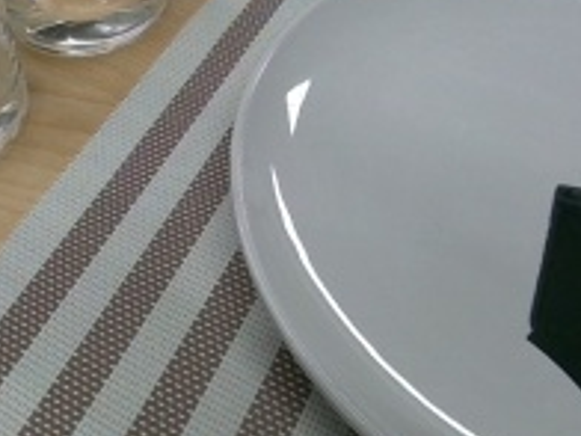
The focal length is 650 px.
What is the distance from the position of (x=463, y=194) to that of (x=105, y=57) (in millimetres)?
127

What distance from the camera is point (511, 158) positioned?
0.666 ft

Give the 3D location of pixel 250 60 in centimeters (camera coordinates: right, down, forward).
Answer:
(-1.4, -5.5, 22.3)

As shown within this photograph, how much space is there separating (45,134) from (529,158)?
0.149 meters

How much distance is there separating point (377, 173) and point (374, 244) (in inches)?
0.96

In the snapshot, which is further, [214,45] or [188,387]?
[214,45]

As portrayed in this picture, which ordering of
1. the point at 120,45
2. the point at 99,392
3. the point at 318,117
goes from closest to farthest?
the point at 99,392 → the point at 318,117 → the point at 120,45

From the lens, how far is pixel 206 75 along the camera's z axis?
0.217 meters

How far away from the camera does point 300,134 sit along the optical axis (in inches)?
7.68

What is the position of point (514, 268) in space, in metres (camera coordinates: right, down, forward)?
(0.058, 0.013, 0.182)

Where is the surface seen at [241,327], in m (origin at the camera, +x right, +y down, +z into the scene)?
(-0.013, 0.028, 0.169)

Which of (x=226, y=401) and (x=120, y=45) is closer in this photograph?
(x=226, y=401)

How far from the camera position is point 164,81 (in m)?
0.214

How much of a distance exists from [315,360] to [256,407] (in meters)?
0.023

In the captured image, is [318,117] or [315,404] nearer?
[315,404]

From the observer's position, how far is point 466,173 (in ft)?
0.651

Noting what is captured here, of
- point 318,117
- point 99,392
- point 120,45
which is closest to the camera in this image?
point 99,392

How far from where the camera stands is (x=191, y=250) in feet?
0.589

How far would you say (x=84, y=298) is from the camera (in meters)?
0.169

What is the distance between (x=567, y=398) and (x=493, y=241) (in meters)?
0.043

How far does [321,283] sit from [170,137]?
7.0 cm

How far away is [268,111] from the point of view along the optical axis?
0.191 metres

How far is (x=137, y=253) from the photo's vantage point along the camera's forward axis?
0.178 meters
